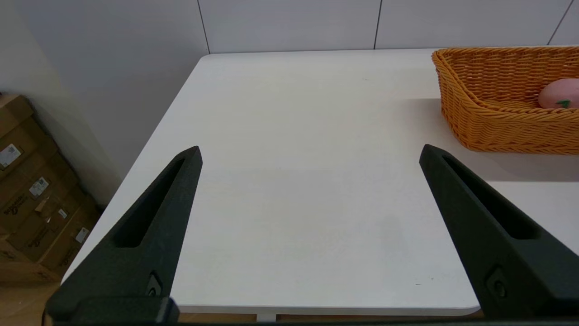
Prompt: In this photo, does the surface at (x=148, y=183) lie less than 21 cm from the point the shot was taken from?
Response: no

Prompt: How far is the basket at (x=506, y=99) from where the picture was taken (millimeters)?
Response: 505 mm

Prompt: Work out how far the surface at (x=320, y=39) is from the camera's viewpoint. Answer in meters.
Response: 0.671 m

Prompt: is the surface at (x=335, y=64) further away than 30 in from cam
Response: no

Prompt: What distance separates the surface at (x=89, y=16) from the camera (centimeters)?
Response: 62.0 cm

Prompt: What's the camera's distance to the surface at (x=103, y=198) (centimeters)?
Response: 106.2 cm

